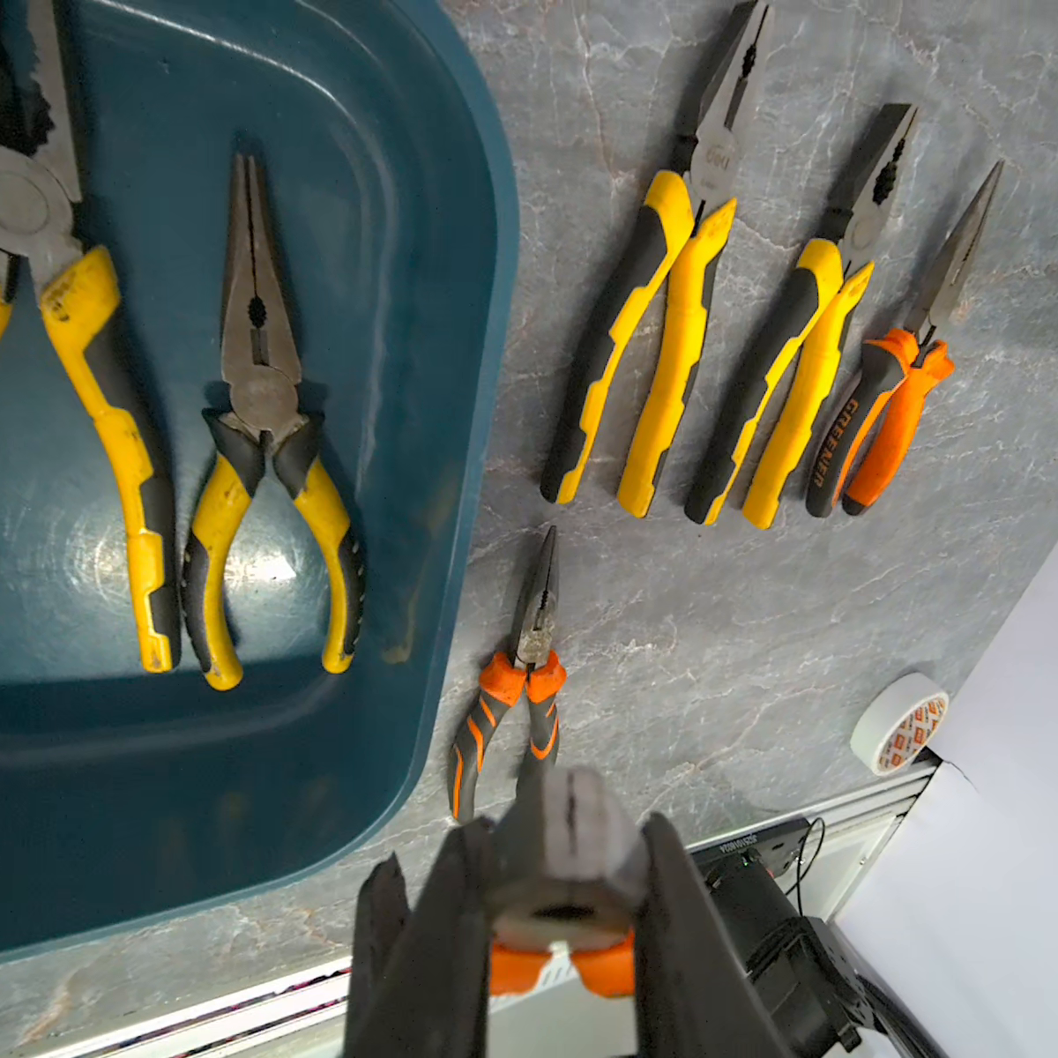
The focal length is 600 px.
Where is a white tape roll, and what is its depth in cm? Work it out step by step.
Location: (897, 725)
Endpoints: (864, 763), (933, 682)
Size in pixels = sqrt((933 - 864)**2 + (763 - 682)**2) = 106 px
Physical size ~ 8.7 cm
Distance = focal length * physical size / size in pixels = 600 * 8.7 / 106 = 49.2 cm
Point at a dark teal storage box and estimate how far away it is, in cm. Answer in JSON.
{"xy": [16, 809], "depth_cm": 19.1}
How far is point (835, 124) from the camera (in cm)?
23.8
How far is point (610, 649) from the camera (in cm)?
32.7
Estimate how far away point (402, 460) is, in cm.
20.0
